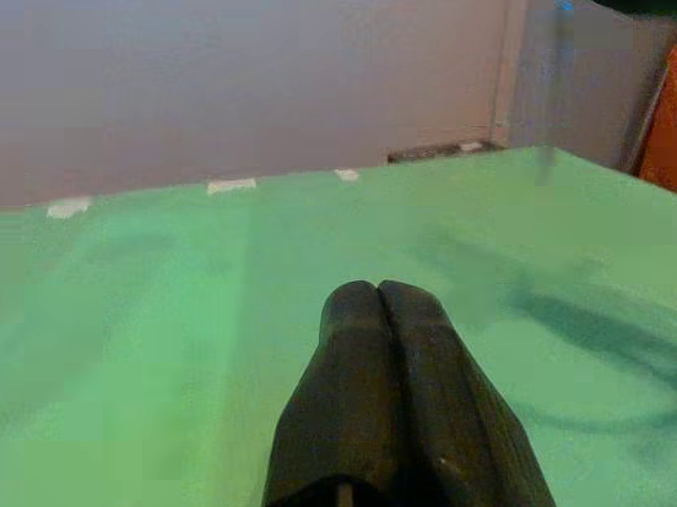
[INFO] the point at (546,23) z distance from camera (inches): 31
[INFO] farther from camera (the point at (302,274) vs the point at (459,37)): point at (459,37)
[INFO] the point at (65,257) to the point at (459,37) straight line (inches): 25
[INFO] depth of the point at (504,90) (inches): 32
